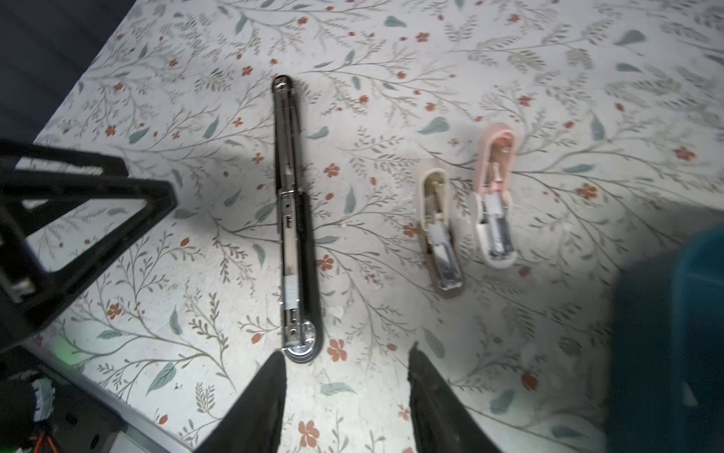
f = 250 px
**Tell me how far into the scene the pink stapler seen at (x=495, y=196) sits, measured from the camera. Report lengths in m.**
0.222 m

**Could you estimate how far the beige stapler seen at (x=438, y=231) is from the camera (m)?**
0.219 m

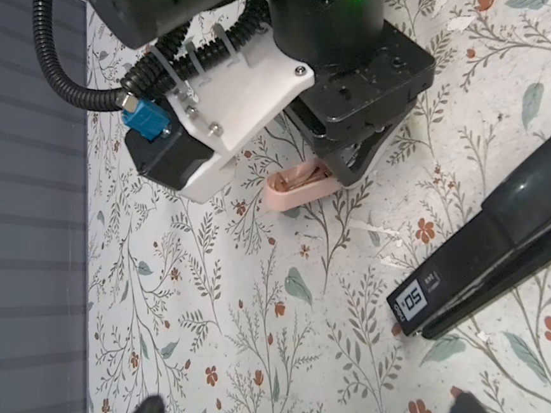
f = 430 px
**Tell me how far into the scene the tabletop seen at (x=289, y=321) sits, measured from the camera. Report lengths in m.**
0.345 m

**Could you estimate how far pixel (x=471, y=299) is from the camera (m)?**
0.241 m

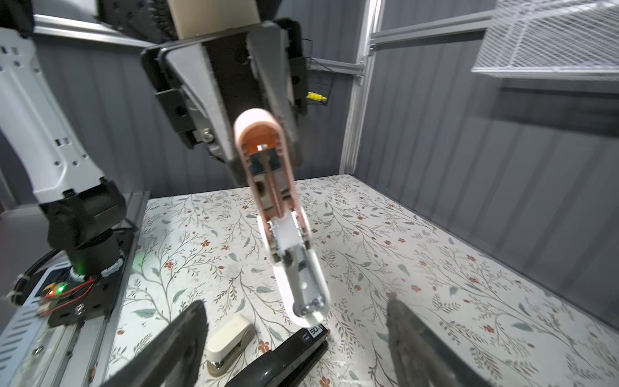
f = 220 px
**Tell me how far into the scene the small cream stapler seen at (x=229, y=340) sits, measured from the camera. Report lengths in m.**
0.263 m

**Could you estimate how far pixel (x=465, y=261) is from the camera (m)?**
0.477 m

